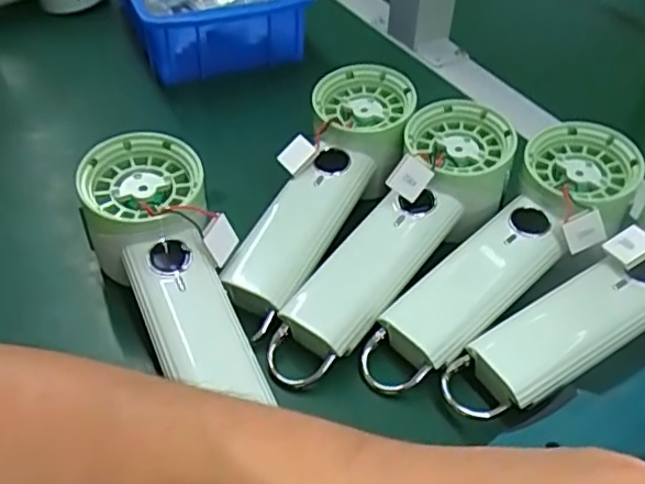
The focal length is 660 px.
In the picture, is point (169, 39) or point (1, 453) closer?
point (1, 453)

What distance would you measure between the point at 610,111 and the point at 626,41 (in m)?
0.118

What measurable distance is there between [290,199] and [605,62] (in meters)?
0.546

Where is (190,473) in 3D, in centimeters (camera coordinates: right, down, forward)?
(-3.8, 6.6, 18.8)

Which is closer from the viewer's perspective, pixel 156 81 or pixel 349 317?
pixel 349 317

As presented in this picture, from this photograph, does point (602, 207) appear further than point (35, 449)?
Yes

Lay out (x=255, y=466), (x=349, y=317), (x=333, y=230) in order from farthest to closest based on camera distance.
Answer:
(x=333, y=230)
(x=349, y=317)
(x=255, y=466)

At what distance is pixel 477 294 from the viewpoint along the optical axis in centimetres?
32.9

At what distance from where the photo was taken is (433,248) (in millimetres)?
361

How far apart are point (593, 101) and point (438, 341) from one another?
590 millimetres

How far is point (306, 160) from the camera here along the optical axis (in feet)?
1.245

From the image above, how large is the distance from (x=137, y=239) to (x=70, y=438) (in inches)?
5.21

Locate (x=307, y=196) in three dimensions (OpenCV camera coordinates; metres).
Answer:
(-0.009, -0.026, 0.370)

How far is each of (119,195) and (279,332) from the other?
109mm

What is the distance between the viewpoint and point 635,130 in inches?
34.20

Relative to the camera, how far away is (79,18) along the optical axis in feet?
1.911

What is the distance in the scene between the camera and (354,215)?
14.61 inches

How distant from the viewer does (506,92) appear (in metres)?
0.619

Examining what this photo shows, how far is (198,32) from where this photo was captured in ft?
1.549

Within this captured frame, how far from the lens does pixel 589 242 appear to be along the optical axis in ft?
1.119

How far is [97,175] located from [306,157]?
0.376 feet

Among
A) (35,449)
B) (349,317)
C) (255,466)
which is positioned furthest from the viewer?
(349,317)

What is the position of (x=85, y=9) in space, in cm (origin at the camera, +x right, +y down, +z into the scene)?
(-20.7, -20.3, 57.7)
